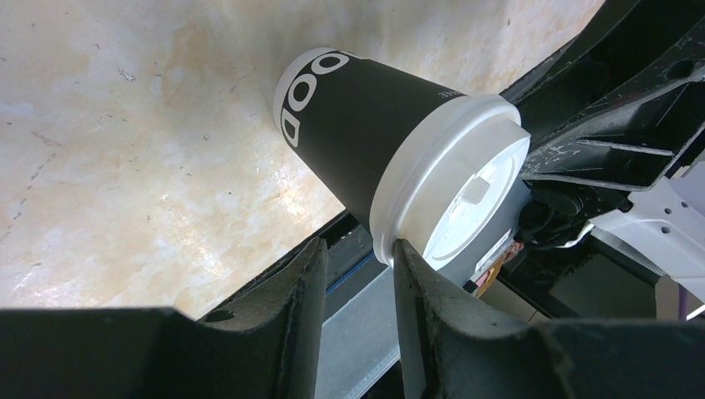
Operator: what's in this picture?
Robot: A black takeaway cup with a white lid lies on its side on a mottled beige surface, just beyond the dark gripper fingers, with black and white plastic parts off to the right.
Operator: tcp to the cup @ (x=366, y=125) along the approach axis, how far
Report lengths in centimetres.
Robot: 3.9
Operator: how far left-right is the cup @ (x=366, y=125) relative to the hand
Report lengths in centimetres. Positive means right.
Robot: +0.3
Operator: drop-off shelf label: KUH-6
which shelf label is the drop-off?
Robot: KUH-6
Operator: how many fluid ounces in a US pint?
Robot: 16 US fl oz
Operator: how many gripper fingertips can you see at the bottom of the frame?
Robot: There are two gripper fingertips.
